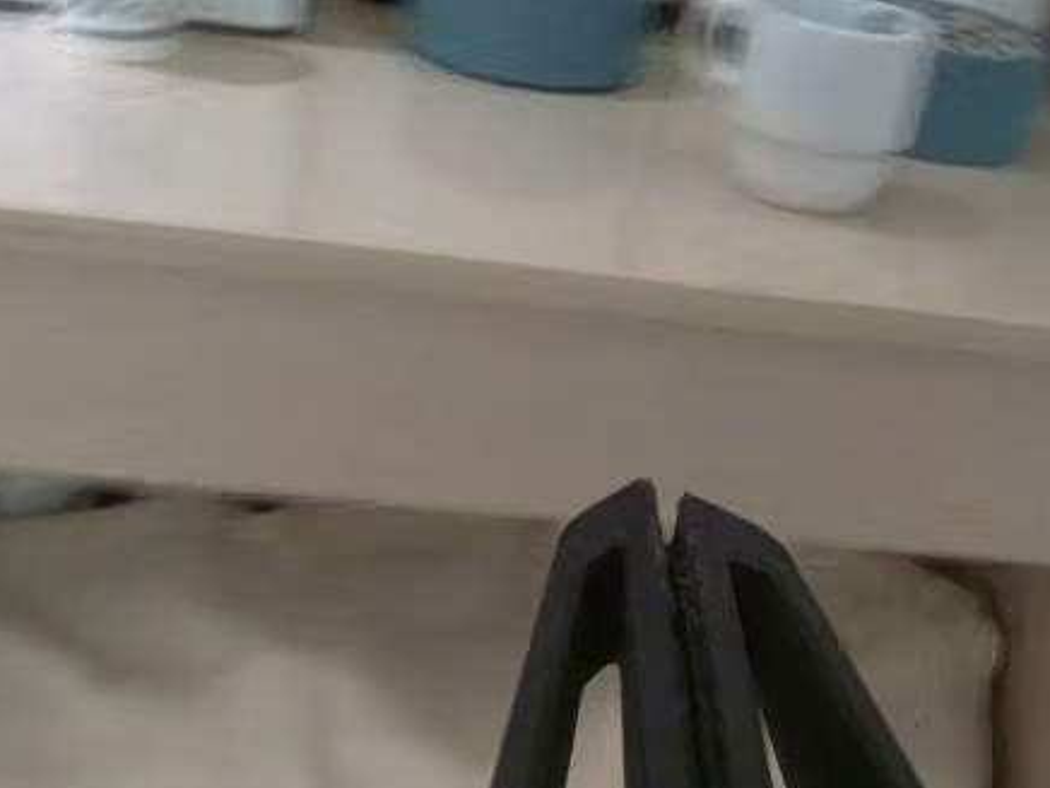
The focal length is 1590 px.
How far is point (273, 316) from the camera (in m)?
0.559
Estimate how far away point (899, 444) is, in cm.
60.6
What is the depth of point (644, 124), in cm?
72.3
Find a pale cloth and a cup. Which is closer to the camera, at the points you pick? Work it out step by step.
Pale cloth: at (97, 741), depth ≈ 80.9 cm
Cup: at (812, 54), depth ≈ 60.5 cm
Comparison: 60.5 < 80.9
Closer to the camera: cup
